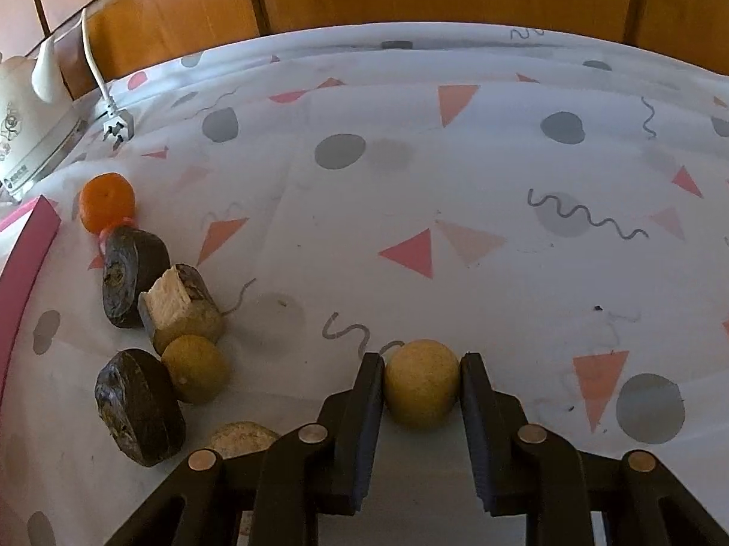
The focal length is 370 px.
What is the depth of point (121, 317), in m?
0.126
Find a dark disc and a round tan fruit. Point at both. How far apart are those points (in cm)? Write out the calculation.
Dark disc: at (138, 407), depth: about 8.6 cm
Round tan fruit: at (422, 391), depth: about 10.7 cm
Offset in the image plane: about 9.1 cm
Depth offset = 10.7 - 8.6 = 2.1 cm
Distance = sqrt(offset in the image plane^2 + depth offset^2) = sqrt(9.1^2 + 2.1^2) = 9.3 cm
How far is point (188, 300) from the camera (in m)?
0.117
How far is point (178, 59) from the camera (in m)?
0.290
